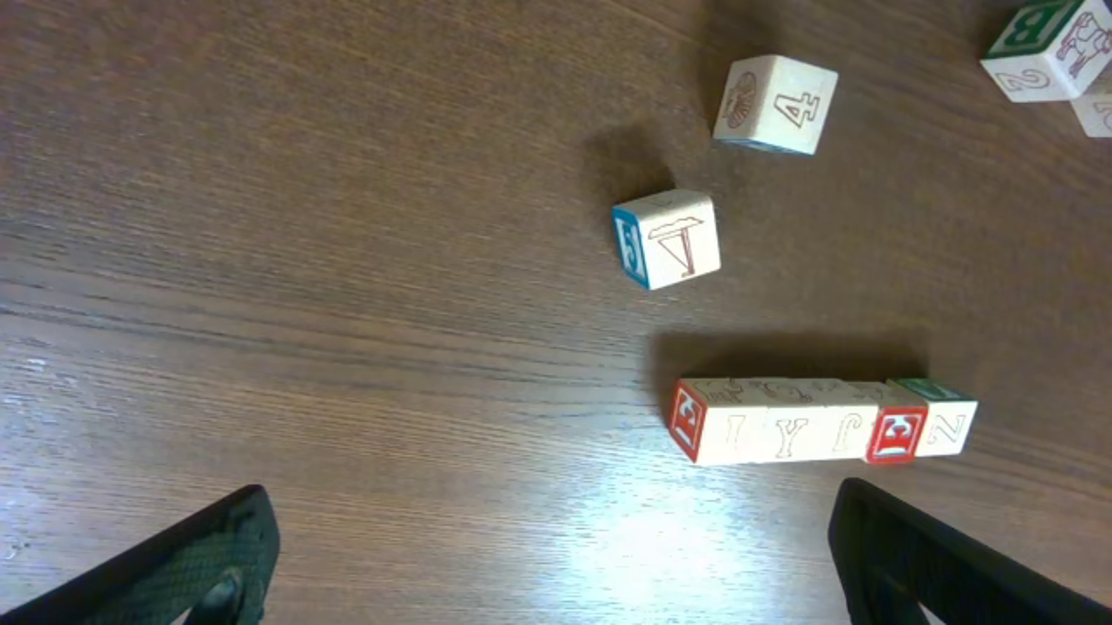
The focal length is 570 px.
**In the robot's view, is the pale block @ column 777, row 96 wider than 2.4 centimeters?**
Yes

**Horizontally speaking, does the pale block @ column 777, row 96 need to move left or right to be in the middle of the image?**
Left

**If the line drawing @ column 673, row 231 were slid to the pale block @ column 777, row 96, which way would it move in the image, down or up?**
Up

